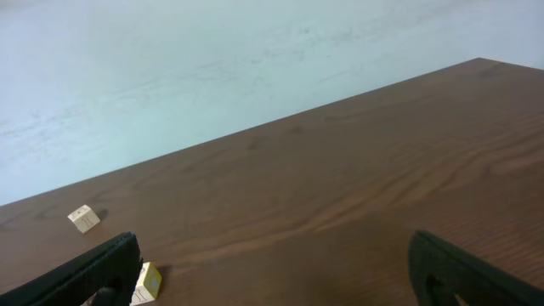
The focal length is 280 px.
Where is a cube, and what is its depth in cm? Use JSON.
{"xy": [83, 218], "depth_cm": 44.1}
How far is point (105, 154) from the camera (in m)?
0.645
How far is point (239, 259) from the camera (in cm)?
31.7
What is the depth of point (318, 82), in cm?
62.4
